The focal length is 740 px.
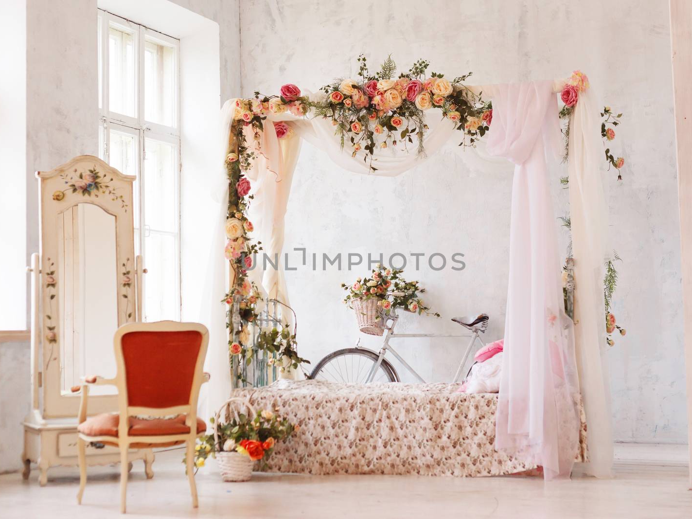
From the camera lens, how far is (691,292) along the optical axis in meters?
4.03

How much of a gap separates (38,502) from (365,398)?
1933 mm

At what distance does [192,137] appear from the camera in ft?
22.7

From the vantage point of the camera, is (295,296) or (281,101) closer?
(281,101)

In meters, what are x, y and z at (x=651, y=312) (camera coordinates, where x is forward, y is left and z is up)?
(5.81, -2.40, -0.41)

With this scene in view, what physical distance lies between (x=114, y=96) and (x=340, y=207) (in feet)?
7.14

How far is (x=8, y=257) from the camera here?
5.04 meters

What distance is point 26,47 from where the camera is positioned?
5079 millimetres

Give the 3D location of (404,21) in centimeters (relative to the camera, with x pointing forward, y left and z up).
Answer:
(663, -53, 213)

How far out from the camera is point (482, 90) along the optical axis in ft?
15.2

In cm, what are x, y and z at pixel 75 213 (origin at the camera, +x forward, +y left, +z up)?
(488, 177, 30)

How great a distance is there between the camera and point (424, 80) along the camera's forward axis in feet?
17.9

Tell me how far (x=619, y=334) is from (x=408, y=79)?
9.24 ft

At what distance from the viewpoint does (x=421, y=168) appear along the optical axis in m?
6.54

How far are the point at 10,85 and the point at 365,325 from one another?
10.6ft

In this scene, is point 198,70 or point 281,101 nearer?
point 281,101

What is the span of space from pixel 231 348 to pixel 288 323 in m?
0.65

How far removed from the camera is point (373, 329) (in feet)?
20.5

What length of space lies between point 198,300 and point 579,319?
364 centimetres

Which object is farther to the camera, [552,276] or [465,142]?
[465,142]

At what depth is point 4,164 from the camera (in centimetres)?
508
